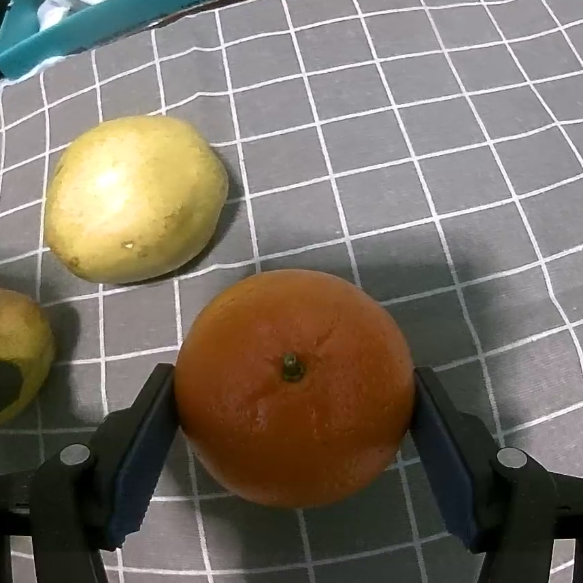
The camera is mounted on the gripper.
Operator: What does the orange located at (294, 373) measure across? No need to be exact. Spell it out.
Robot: six centimetres
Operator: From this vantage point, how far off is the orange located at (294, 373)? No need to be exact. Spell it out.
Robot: nine centimetres
